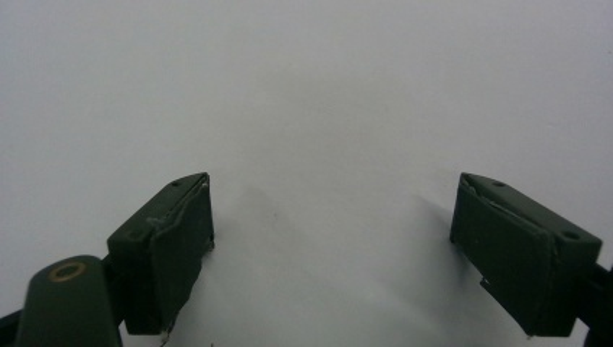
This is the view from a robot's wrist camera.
How far is the spot at pixel (146, 200) to the spot at pixel (20, 54)? Use mm.
106 millimeters
Check which of the spot at pixel (20, 54) and the spot at pixel (146, 200) is farther from the camera.
The spot at pixel (20, 54)
How far does the spot at pixel (493, 120) sit from the spot at pixel (213, 315)? Use mm.
130 millimeters
Which of the spot at pixel (213, 315) and the spot at pixel (493, 120) is at the front, depth-wise?
The spot at pixel (213, 315)
How far from the camera would you say the spot at pixel (188, 36) is? Use mm.
151 millimeters
How far is the spot at pixel (214, 55) from where the picture was taken? Use mm.
145 millimeters
What depth does the camera see the spot at pixel (463, 36) at? Use mm.
156 millimeters
How distant is the spot at pixel (463, 36) from the spot at pixel (188, 36)? Use mm.
135 millimeters
